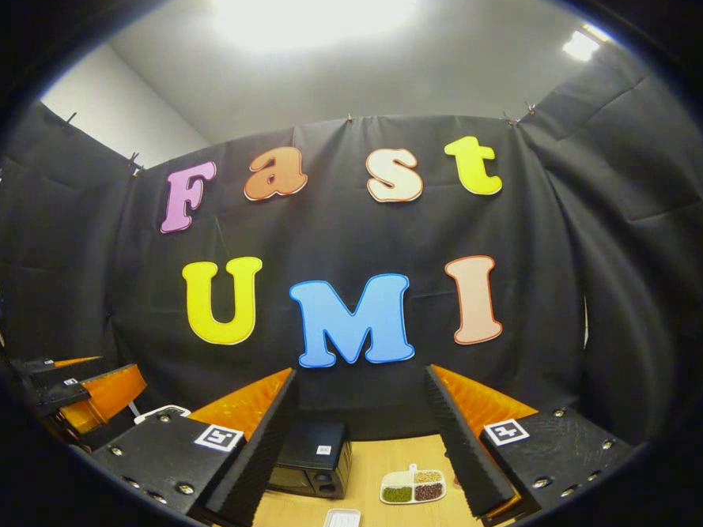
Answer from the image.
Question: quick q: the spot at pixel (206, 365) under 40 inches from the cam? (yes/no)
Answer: yes

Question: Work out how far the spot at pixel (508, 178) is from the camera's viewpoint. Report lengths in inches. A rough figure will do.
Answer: 29 inches

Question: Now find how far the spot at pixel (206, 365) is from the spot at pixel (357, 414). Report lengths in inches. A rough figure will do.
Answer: 20 inches

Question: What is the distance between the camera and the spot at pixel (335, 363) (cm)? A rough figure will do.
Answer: 67 centimetres

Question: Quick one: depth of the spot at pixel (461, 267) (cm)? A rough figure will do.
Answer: 69 centimetres

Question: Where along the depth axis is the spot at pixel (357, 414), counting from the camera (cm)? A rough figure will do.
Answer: 64 centimetres

